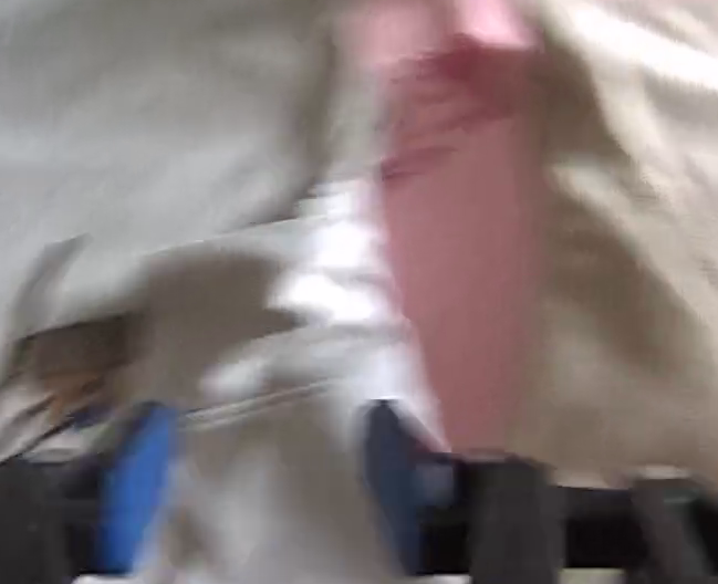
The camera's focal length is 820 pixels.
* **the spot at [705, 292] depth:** 20.6 cm.
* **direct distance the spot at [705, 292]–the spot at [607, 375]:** 3.5 cm.
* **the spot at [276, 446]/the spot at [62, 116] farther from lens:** The spot at [62, 116].
